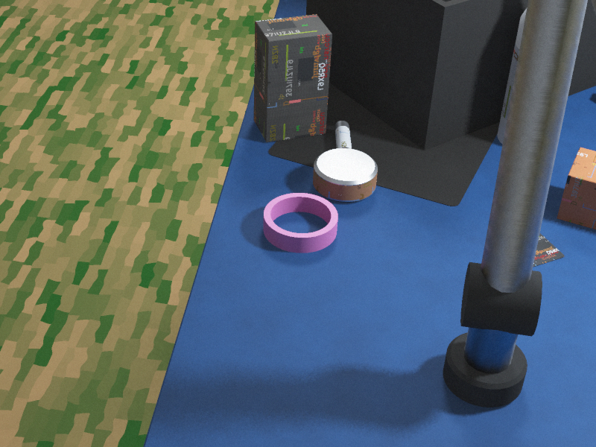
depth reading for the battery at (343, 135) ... 1.34 metres
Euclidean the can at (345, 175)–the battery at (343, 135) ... 0.12 metres
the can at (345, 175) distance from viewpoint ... 1.23 metres
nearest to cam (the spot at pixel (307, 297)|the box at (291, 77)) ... the spot at pixel (307, 297)
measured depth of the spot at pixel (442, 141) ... 1.37 metres
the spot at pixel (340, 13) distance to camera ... 1.42 metres
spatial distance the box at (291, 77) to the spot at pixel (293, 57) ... 0.03 metres
